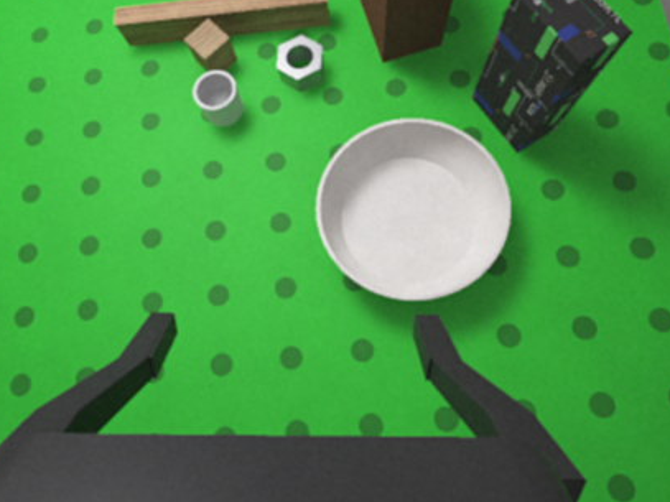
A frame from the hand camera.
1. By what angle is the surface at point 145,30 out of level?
~89°
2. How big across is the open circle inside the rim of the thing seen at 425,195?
~5 inches
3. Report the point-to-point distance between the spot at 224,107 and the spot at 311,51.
~3 inches
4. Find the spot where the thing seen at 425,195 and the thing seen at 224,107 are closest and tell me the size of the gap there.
~3 inches
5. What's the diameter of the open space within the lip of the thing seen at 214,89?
~1 inch
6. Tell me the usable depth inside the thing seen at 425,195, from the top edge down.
~1 inch
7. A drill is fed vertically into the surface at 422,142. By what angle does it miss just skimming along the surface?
~30°
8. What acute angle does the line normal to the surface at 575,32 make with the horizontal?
~90°
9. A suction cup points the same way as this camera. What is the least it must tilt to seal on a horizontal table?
~15°
